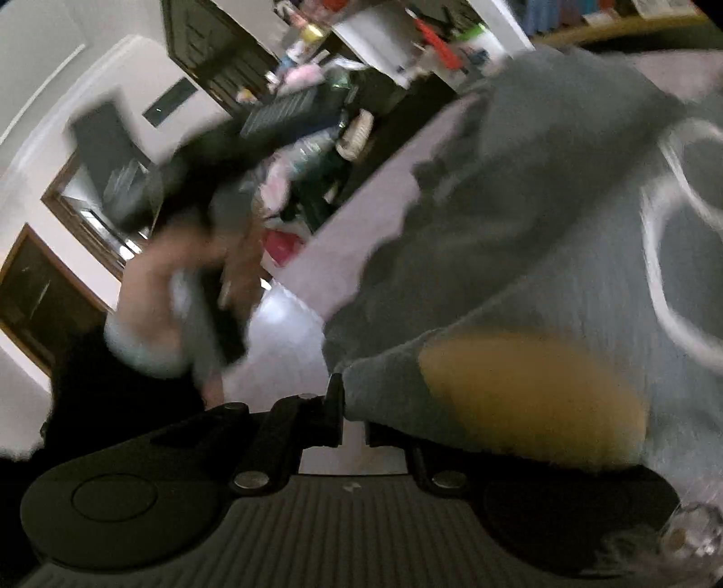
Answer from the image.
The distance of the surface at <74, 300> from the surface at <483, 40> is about 333.4cm.
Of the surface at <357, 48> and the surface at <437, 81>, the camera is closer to the surface at <437, 81>.
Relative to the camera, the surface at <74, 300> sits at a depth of 230.3cm.
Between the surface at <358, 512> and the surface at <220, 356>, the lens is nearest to the surface at <358, 512>.
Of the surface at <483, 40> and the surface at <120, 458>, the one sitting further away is the surface at <483, 40>.
